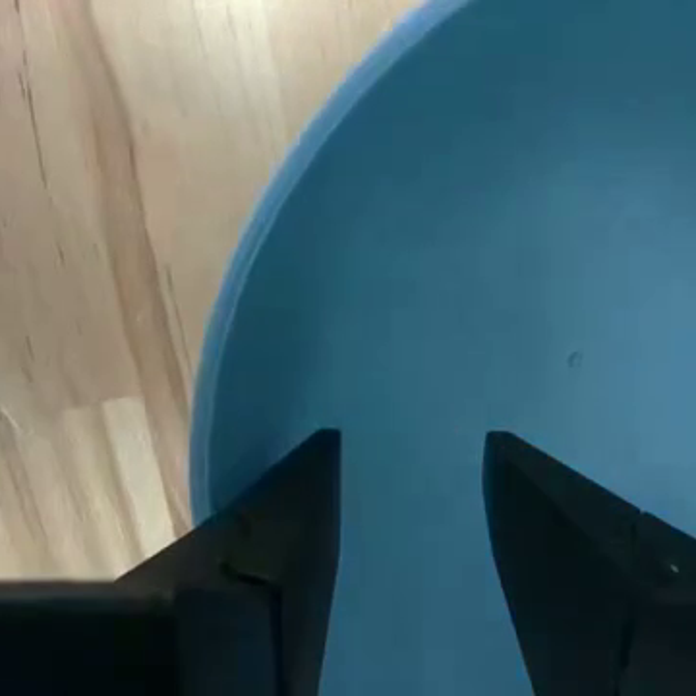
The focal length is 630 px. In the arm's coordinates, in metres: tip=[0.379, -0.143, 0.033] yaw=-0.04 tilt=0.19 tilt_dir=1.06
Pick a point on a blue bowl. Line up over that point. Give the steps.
Blue bowl: at (613, 240)
Spot straight below the gripper: (399, 414)
Offset right in the image: about 0.051 m
Offset up in the image: about 0.038 m
Image right, in the arm's axes = (cos(yaw), sin(yaw)) = (cos(-0.04), sin(-0.04)) = (0.999, -0.040)
Image up, in the arm's axes = (-sin(yaw), cos(yaw)) = (0.040, 0.999)
Move = offset right * image right + offset up * image up = 0.051 * (0.999, -0.040) + 0.038 * (0.040, 0.999) = (0.052, 0.036) m
Target = tip + move = (0.379, -0.143) + (0.052, 0.036) = (0.431, -0.107) m
Distance to move = sqrt(0.052^2 + 0.036^2) = 0.063 m
Lined up before the move (within 0.02 m)? 0.063 >= 0.02, so no
